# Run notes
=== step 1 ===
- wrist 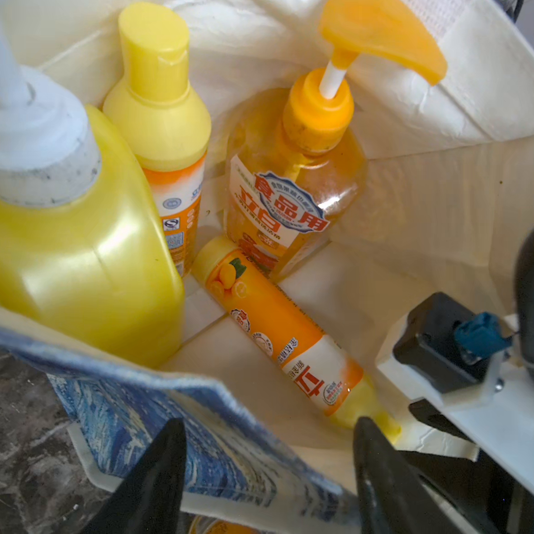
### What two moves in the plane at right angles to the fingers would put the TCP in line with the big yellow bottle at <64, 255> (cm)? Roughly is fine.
Left 8 cm and up 4 cm

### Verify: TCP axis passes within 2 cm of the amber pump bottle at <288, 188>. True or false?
False

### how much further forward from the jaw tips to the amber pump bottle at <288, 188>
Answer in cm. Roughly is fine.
14 cm

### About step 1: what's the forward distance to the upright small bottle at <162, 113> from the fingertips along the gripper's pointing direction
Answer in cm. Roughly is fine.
9 cm

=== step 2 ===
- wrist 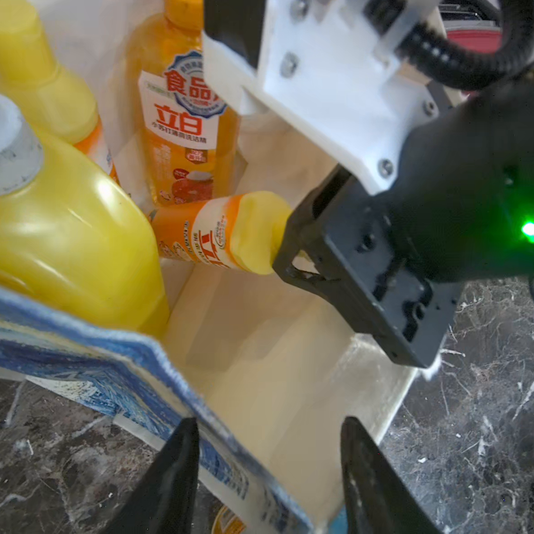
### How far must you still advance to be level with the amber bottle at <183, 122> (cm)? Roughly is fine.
19 cm

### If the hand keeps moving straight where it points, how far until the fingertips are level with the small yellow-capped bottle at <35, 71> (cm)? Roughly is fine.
10 cm

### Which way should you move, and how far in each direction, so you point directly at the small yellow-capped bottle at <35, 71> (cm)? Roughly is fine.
Left 11 cm and up 10 cm

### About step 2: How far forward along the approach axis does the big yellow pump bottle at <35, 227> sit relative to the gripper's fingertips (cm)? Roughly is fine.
4 cm

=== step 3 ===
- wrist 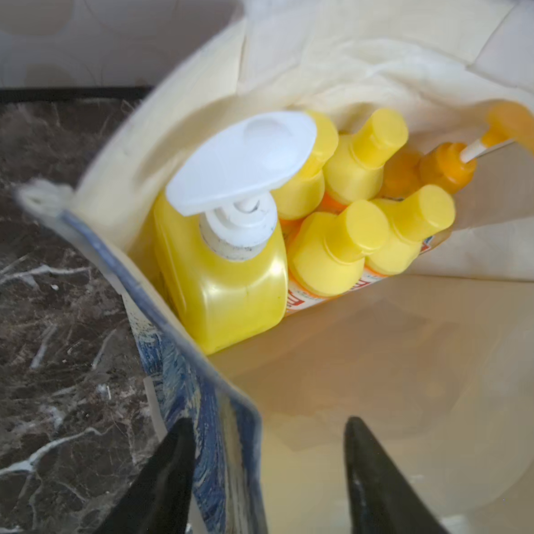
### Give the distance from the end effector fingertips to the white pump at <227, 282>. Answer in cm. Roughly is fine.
7 cm

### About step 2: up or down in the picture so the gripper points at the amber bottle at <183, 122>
Up

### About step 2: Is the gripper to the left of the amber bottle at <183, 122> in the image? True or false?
False

